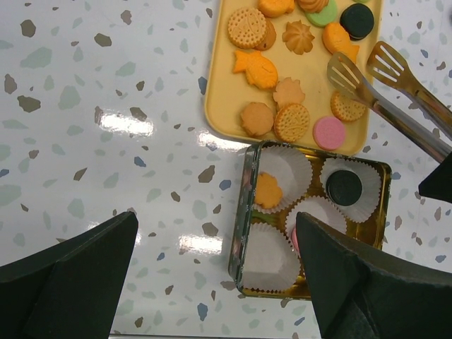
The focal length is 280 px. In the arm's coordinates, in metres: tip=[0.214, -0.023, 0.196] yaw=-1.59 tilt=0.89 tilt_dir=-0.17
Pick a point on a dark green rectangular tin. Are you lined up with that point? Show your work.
Dark green rectangular tin: pixel (244, 212)
Going straight down, the gripper lands at: (192, 197)
Offset right in the image ≈ 0.055 m
Offset up in the image ≈ -0.016 m
Image right, in the arm's axes = (cos(yaw), sin(yaw)) = (cos(-1.59), sin(-1.59)) = (-0.019, -1.000)
Image up, in the arm's axes = (-sin(yaw), cos(yaw)) = (1.000, -0.019)
Move = offset right × image right + offset up × image up = 0.055 × (-0.019, -1.000) + (-0.016) × (1.000, -0.019) = (-0.017, -0.055) m
New position = tip + move = (0.214, -0.023) + (-0.017, -0.055) = (0.197, -0.078) m
Length of the move = √((-0.017)² + (-0.055)²) = 0.058 m
Lined up (within 0.02 m)? 0.058 ≥ 0.02, so no
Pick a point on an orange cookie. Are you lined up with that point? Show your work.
Orange cookie: pixel (268, 191)
Going straight down, the gripper lands at: (192, 197)
Offset right in the image ≈ 0.089 m
Offset up in the image ≈ 0.008 m
Image right, in the arm's axes = (cos(yaw), sin(yaw)) = (cos(-1.59), sin(-1.59)) = (-0.019, -1.000)
Image up, in the arm's axes = (-sin(yaw), cos(yaw)) = (1.000, -0.019)
Move = offset right × image right + offset up × image up = 0.089 × (-0.019, -1.000) + 0.008 × (1.000, -0.019) = (0.006, -0.089) m
New position = tip + move = (0.214, -0.023) + (0.006, -0.089) = (0.220, -0.112) m
Length of the move = √(0.006² + (-0.089)²) = 0.089 m
Lined up (within 0.02 m)? 0.089 ≥ 0.02, so no
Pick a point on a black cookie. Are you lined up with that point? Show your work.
Black cookie: pixel (344, 188)
Going straight down, the gripper lands at: (192, 197)
Offset right in the image ≈ 0.193 m
Offset up in the image ≈ 0.011 m
Image right, in the arm's axes = (cos(yaw), sin(yaw)) = (cos(-1.59), sin(-1.59)) = (-0.019, -1.000)
Image up, in the arm's axes = (-sin(yaw), cos(yaw)) = (1.000, -0.019)
Move = offset right × image right + offset up × image up = 0.193 × (-0.019, -1.000) + 0.011 × (1.000, -0.019) = (0.007, -0.193) m
New position = tip + move = (0.214, -0.023) + (0.007, -0.193) = (0.221, -0.216) m
Length of the move = √(0.007² + (-0.193)²) = 0.193 m
Lined up (within 0.02 m)? 0.193 ≥ 0.02, so no
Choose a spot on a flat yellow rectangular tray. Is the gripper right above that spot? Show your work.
Flat yellow rectangular tray: pixel (222, 99)
Going straight down, the gripper lands at: (192, 197)
Offset right in the image ≈ 0.036 m
Offset up in the image ≈ 0.120 m
Image right, in the arm's axes = (cos(yaw), sin(yaw)) = (cos(-1.59), sin(-1.59)) = (-0.019, -1.000)
Image up, in the arm's axes = (-sin(yaw), cos(yaw)) = (1.000, -0.019)
Move = offset right × image right + offset up × image up = 0.036 × (-0.019, -1.000) + 0.120 × (1.000, -0.019) = (0.119, -0.038) m
New position = tip + move = (0.214, -0.023) + (0.119, -0.038) = (0.333, -0.061) m
Length of the move = √(0.119² + (-0.038)²) = 0.125 m
Lined up (within 0.02 m)? 0.125 ≥ 0.02, so no
